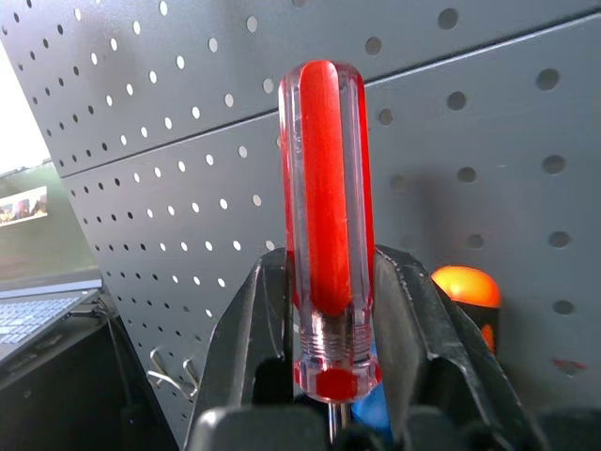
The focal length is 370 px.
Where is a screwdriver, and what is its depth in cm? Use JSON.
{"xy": [331, 248], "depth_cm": 9.2}
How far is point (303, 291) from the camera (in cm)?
9.6
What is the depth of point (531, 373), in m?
0.136
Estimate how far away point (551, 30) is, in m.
0.098
